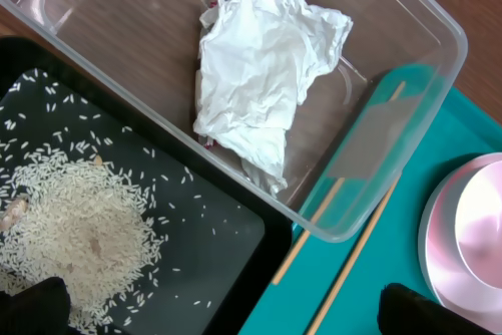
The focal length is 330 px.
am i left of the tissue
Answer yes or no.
Yes.
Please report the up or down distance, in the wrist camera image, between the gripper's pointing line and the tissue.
Up: 5.7 centimeters.
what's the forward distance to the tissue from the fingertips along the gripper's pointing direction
20.7 centimeters.
